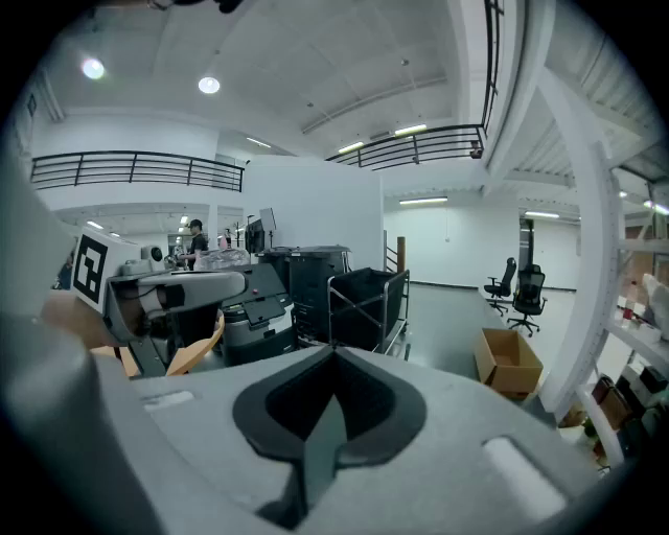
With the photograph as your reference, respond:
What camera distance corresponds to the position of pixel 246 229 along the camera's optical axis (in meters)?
3.071

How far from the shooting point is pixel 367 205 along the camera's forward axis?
75.39 inches

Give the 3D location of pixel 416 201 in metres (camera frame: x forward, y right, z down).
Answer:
(3.487, 2.006, -1.681)

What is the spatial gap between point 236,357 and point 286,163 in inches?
123.91

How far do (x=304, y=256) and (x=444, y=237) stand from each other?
152.96 inches

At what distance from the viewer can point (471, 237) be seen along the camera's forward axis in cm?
321.3

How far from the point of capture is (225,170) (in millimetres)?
3457

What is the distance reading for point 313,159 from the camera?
7.469ft

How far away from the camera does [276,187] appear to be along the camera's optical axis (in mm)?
2797

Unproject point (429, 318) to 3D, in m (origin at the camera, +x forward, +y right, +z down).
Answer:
(2.108, 1.400, 0.737)

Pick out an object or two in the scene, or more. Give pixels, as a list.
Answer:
- black wire cart [366,304]

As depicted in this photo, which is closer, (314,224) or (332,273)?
(332,273)

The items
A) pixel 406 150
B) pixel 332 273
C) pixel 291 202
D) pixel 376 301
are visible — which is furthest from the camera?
pixel 406 150

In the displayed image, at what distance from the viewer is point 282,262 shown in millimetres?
1845

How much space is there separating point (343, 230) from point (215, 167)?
4.280 m

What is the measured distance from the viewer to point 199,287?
0.117 meters

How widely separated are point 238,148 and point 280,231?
406.9 centimetres
